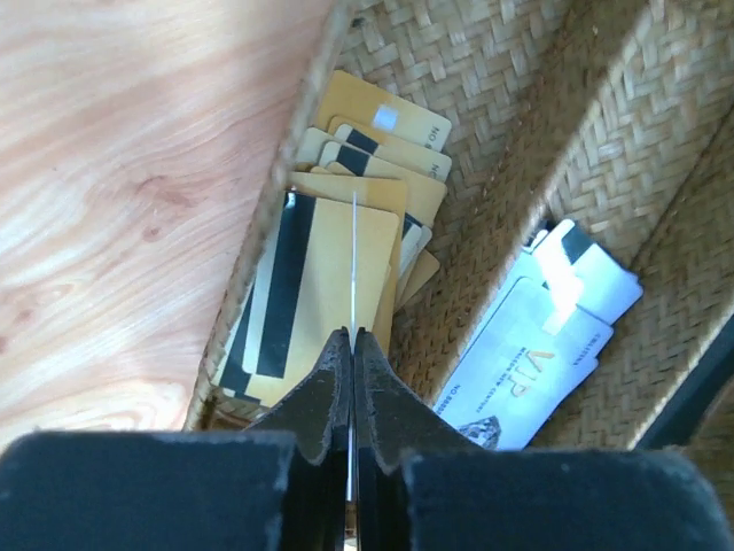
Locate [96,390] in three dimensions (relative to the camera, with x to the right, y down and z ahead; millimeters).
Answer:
(-135, 58, 243)

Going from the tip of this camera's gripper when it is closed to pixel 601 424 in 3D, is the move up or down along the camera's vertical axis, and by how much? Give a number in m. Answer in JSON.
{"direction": "down", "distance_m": 0.046}

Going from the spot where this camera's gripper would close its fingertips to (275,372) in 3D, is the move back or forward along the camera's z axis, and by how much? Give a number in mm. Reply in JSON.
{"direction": "forward", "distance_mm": 77}

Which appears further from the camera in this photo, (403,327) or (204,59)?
(403,327)

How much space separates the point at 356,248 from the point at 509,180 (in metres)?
0.07

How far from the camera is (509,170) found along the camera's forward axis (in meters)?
0.20

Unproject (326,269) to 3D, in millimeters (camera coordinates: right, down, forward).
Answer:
(-17, -3, 211)

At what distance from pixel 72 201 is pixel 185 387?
0.10 metres

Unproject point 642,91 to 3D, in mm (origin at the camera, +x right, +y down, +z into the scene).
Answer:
(116, -77, 209)

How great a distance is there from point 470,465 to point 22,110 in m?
0.23

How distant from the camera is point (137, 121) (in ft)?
0.66

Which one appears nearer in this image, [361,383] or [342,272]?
[361,383]

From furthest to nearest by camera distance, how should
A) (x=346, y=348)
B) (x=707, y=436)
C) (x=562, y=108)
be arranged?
(x=707, y=436), (x=562, y=108), (x=346, y=348)

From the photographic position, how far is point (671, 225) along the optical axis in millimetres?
222

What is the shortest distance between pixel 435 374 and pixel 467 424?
6.3 cm

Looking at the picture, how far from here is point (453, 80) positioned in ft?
0.67

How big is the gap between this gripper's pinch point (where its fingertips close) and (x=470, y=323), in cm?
4.9

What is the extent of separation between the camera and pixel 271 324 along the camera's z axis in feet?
0.71

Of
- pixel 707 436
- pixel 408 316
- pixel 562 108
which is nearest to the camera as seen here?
pixel 562 108

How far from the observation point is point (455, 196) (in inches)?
8.64

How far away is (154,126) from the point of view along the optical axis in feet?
0.67

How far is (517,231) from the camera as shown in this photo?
0.550 ft

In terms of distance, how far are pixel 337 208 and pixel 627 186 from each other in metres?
0.13

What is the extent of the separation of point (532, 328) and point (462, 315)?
53mm

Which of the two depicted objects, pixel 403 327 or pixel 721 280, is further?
pixel 403 327

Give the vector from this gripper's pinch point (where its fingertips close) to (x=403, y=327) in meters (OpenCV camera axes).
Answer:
(0.021, 0.006, 0.088)

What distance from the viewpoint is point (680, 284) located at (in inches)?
8.09
